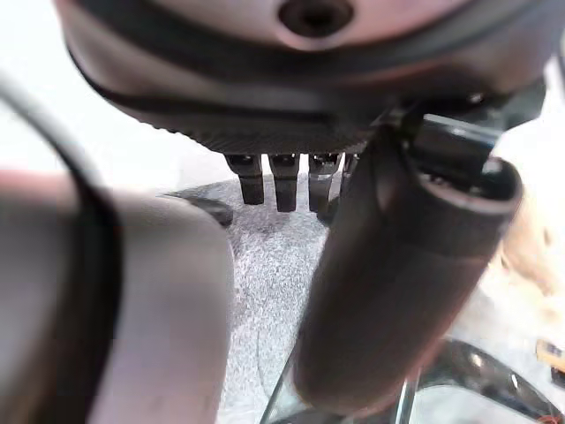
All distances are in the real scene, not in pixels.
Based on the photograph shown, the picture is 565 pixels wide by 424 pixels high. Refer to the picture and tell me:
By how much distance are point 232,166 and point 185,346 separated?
7.4cm

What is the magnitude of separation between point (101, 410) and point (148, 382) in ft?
0.05

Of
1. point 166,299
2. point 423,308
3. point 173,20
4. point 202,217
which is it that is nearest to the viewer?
point 173,20

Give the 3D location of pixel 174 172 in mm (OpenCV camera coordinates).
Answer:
(-258, -106, 568)

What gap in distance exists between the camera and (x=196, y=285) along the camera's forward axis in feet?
0.34

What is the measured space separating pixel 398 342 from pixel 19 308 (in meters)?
0.12

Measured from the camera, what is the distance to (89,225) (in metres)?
0.09

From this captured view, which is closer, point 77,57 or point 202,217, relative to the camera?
point 77,57

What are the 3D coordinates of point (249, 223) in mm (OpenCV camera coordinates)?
(-108, 3, 620)

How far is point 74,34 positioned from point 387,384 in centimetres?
11.3

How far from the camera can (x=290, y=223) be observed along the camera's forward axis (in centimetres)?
63.5

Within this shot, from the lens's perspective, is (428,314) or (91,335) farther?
(91,335)

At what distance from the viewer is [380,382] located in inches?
3.29

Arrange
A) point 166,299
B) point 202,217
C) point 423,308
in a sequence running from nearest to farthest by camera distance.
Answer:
point 423,308, point 166,299, point 202,217

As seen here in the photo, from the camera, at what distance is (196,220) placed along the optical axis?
0.13 m

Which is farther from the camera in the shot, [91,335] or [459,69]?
[91,335]

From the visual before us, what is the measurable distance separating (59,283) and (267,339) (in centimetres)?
60.4

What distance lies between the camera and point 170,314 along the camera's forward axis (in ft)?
0.29

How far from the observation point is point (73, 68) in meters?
0.50

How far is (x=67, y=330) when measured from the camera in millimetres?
95

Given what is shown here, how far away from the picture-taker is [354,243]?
66 millimetres

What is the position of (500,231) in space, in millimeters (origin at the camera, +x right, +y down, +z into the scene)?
(42, 2, 55)
